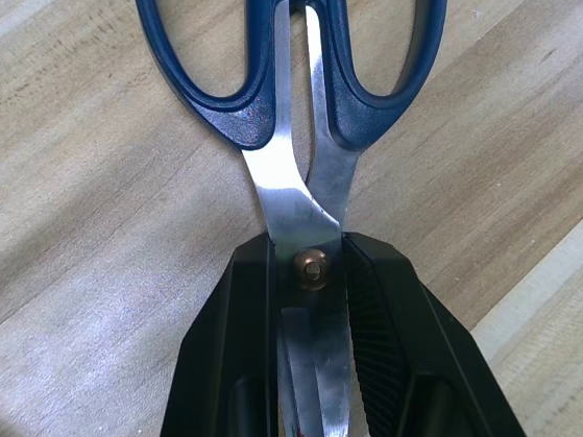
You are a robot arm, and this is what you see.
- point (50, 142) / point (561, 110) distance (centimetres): 13.9
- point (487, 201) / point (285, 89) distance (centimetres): 6.3
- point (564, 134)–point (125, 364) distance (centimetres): 13.4
